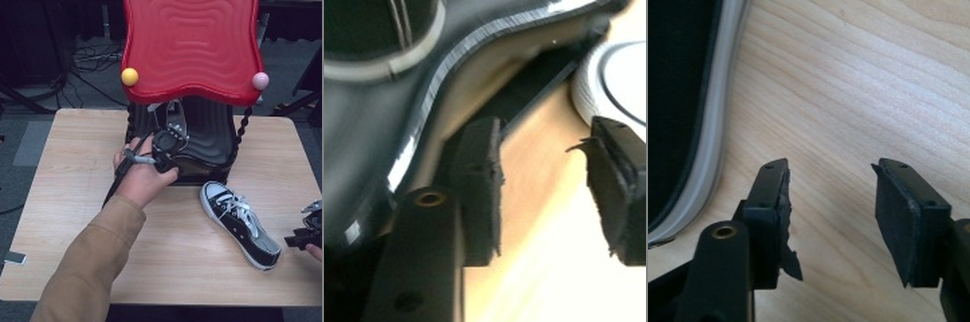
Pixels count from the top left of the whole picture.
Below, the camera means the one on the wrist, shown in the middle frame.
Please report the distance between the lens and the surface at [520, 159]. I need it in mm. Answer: 248 mm.
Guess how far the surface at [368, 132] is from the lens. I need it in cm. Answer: 14.9 cm.
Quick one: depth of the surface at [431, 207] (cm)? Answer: 7.5 cm.
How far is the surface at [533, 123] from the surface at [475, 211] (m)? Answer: 0.180 m.
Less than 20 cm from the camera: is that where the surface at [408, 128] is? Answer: Yes.
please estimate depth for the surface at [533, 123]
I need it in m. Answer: 0.255 m.
